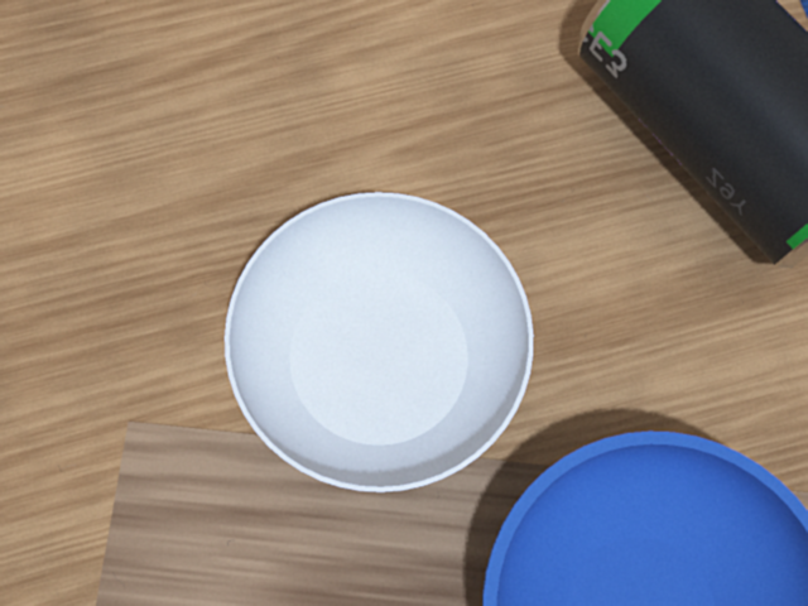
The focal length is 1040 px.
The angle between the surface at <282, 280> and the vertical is 38°.
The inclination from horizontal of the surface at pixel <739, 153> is 56°.
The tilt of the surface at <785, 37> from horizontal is 18°.
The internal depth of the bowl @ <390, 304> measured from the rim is 0.031 m.
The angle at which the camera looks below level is 74°.
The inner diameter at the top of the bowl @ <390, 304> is 0.105 m.
